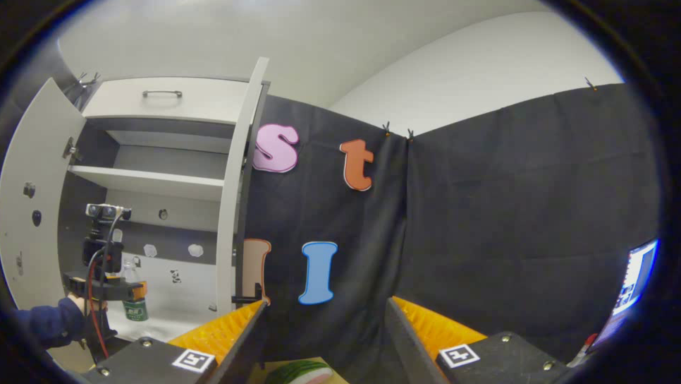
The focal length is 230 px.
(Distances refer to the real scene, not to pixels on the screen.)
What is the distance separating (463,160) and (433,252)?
1.638 ft

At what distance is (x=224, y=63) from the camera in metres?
1.585

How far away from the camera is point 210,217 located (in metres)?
0.683

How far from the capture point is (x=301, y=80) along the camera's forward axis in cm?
202.8

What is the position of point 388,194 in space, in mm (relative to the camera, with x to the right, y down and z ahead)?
(237, 12, 1104)

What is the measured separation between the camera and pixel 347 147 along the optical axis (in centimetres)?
104.5

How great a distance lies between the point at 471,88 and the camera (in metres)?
1.020

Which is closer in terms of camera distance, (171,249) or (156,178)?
(156,178)

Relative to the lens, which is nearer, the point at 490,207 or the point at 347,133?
the point at 490,207

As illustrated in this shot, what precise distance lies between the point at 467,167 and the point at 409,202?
1.206 feet

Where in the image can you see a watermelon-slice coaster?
[297, 380]

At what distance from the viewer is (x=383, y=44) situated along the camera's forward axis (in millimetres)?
1516

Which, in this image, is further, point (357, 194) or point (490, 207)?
point (357, 194)

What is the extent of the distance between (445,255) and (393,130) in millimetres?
996

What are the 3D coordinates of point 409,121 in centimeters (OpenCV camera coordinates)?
(46.2, -54.0, 139.9)

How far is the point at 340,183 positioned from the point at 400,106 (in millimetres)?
954

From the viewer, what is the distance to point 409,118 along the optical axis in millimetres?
1400

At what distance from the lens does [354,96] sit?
82.50 inches
